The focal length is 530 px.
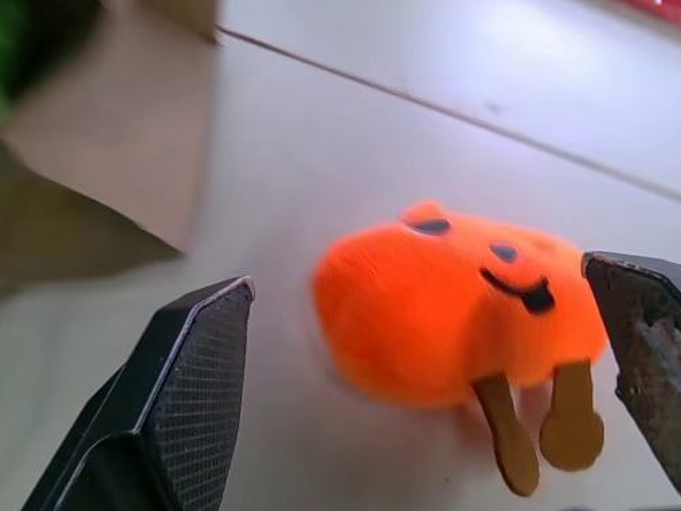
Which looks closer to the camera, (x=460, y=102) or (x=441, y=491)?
(x=441, y=491)

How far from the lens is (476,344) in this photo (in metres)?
0.124

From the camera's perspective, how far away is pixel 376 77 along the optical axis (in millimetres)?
241

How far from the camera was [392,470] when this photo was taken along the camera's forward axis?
0.450ft

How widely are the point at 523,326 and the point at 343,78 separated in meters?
0.152

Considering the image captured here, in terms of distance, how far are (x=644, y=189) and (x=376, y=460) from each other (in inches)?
7.08

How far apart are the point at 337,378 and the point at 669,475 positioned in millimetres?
89

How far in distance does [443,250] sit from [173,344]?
0.079m

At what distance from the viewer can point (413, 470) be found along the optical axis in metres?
0.138

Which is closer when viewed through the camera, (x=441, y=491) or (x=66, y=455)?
(x=66, y=455)

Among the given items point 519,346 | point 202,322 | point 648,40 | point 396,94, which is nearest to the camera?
point 202,322

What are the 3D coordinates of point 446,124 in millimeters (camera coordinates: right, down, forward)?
(47, -58, 231)

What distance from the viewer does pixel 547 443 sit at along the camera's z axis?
0.128 m

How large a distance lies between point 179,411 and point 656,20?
39.5 cm

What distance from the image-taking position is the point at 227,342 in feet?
0.305

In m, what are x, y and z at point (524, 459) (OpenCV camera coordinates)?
(0.043, 0.048, 0.123)

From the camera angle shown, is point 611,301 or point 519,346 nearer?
point 611,301

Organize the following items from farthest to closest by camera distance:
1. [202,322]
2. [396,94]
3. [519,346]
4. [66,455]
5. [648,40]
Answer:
[648,40] → [396,94] → [519,346] → [202,322] → [66,455]

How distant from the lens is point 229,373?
0.303ft

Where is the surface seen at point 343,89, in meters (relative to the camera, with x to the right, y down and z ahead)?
(0.001, -0.073, 0.231)

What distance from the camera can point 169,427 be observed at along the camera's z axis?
0.067m

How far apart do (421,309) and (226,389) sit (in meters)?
0.053

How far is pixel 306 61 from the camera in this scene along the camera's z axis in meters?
0.237
